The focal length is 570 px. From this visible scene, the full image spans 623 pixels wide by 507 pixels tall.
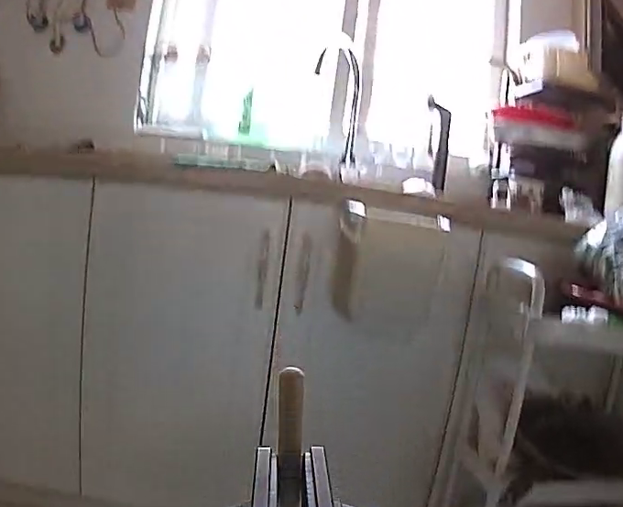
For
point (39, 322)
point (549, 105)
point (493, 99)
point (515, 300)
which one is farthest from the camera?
point (493, 99)

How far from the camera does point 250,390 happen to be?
106.3cm

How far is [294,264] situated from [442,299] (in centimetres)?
29.5

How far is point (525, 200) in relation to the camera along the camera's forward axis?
1.31m

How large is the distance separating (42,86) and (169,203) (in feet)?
2.79

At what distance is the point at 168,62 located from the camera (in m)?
1.62

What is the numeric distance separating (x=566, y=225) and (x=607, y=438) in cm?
44.7

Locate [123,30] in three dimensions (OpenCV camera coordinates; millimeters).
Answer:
(-552, -686, 1549)

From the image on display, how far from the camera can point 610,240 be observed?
0.93 metres

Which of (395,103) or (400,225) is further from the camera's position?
(395,103)

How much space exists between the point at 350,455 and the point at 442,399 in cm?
21.6

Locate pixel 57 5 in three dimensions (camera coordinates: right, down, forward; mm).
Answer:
(-768, -794, 1514)

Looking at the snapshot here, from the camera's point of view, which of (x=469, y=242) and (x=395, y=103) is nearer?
(x=469, y=242)

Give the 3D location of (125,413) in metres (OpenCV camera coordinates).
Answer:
(-0.372, 0.313, 1.053)

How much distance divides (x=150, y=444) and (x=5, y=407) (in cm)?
33.0

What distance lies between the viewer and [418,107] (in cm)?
171.3

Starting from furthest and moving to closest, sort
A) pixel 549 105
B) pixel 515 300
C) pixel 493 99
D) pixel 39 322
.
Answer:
pixel 493 99 → pixel 549 105 → pixel 39 322 → pixel 515 300

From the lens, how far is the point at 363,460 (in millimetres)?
1082

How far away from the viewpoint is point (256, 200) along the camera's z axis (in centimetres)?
104.7

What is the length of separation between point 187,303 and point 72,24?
1059 mm

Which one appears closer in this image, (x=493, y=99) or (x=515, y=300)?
(x=515, y=300)

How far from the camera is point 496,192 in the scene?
4.466 ft

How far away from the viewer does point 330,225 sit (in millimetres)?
1058
